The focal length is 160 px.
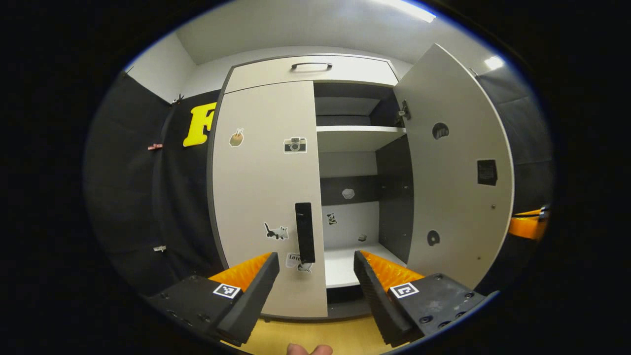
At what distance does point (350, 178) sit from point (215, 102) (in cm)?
94.9

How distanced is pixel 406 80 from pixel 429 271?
21.75 inches

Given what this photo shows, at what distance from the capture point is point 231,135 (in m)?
0.332

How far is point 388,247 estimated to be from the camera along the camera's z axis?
52.2 centimetres

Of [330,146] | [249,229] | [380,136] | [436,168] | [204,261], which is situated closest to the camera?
[436,168]

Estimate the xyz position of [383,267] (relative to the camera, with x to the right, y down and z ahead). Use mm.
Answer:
(55, 80, 99)

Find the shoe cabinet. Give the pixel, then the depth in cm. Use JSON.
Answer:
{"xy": [344, 71], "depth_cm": 35.2}

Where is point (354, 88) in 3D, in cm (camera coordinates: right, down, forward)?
(12.0, -31.2, 38.8)

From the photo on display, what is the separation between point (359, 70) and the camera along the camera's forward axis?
1.161 ft

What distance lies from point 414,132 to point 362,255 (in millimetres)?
355

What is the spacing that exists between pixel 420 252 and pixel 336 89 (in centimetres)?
57.3

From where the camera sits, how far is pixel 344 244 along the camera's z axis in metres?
0.639

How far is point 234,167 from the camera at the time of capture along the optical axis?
12.91 inches

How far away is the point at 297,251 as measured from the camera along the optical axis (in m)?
0.325

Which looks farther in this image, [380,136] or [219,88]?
[219,88]

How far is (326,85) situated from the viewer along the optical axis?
375 mm

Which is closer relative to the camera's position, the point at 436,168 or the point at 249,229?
the point at 436,168

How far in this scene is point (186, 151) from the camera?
2.262 feet
